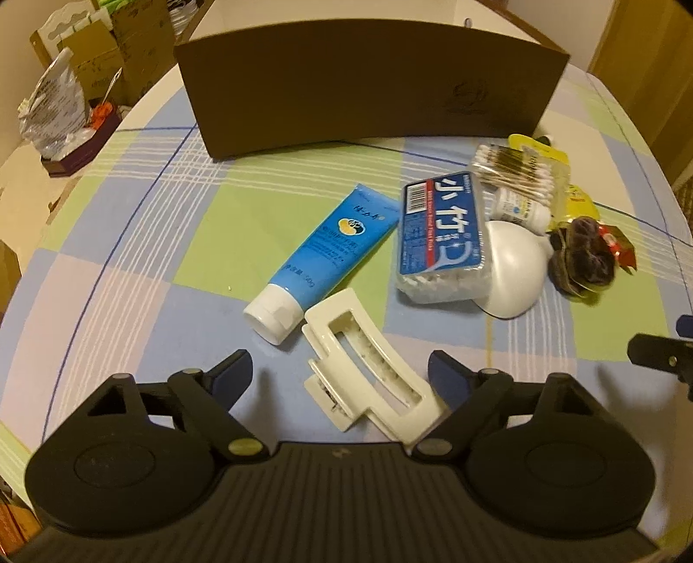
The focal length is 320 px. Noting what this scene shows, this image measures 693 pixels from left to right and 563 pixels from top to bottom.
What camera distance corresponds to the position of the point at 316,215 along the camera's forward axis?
0.235 meters

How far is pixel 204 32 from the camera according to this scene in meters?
0.227

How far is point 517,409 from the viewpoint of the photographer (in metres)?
0.082

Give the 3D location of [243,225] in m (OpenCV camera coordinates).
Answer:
(-0.071, -0.036, 0.230)

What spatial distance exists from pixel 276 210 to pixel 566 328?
234mm

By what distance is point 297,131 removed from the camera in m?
0.253

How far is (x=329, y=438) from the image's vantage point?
0.160 m

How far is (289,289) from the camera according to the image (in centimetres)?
17.2

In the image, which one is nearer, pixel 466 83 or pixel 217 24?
pixel 466 83

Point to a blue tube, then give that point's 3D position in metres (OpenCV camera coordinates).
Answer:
(329, 256), at (-0.006, -0.011, 0.193)

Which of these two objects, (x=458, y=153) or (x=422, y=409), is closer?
(x=422, y=409)

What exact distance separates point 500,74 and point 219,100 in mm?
235

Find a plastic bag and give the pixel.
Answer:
(56,108)

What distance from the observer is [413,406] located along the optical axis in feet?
0.485

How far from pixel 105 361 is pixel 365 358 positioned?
0.175m

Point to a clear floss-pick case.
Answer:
(442,238)

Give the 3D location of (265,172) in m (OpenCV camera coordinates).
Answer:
(-0.062, -0.086, 0.257)

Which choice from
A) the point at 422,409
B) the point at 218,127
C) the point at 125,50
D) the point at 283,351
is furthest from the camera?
the point at 125,50

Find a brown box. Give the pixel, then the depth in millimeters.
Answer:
(368, 82), 220 millimeters

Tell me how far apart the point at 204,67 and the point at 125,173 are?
0.150 metres

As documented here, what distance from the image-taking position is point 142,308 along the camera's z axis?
0.633 ft
